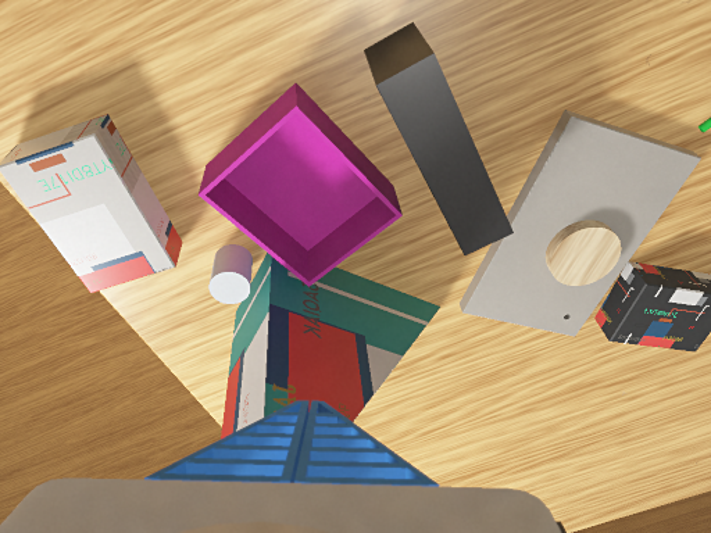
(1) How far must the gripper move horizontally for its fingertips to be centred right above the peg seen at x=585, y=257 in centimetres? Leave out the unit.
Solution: 16.0
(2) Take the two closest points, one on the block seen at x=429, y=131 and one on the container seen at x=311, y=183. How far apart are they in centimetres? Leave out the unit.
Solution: 1.8
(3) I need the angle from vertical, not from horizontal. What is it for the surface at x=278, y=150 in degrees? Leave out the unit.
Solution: 90
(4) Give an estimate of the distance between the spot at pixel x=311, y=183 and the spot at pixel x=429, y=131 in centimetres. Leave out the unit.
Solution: 8.1
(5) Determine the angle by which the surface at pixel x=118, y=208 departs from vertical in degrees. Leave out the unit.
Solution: 90
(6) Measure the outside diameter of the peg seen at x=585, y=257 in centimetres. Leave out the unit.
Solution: 3.9
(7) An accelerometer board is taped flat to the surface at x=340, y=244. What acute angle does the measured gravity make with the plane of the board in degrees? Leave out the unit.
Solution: 0
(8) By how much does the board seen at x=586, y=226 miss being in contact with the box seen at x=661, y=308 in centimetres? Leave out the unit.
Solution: 0.7
